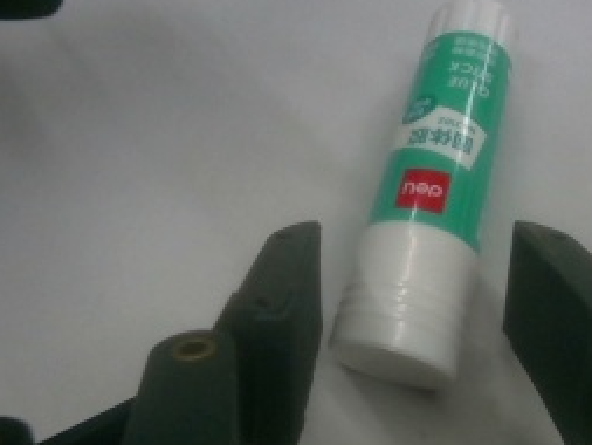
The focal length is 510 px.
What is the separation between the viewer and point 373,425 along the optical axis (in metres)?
0.104

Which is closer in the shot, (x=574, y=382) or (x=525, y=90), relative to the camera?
(x=574, y=382)

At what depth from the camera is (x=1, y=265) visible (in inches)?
5.65

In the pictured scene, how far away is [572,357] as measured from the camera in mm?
68

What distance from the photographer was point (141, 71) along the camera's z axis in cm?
17.3

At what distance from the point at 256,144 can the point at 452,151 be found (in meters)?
0.063

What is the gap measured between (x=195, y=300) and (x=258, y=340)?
6.1 cm

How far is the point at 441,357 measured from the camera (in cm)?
8.7

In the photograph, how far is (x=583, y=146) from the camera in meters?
0.126

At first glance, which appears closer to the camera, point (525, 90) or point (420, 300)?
point (420, 300)

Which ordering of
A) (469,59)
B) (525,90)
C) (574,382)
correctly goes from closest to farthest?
(574,382) < (469,59) < (525,90)

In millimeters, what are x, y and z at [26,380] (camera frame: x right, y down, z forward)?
(-61, 36, 125)

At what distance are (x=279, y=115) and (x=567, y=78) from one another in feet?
0.279

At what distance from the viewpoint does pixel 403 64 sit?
0.505 feet

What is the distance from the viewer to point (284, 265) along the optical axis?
0.265ft

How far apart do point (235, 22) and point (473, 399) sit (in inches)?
5.58

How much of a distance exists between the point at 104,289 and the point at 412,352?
82 mm

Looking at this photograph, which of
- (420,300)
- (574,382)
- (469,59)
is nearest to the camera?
(574,382)

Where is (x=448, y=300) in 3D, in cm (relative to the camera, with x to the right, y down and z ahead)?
(2.8, 1.4, 9.1)

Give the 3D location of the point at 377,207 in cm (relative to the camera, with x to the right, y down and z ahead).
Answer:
(1.7, -0.3, 10.5)

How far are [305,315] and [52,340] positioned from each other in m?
0.079

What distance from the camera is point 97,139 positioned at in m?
0.161

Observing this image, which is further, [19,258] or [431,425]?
[19,258]
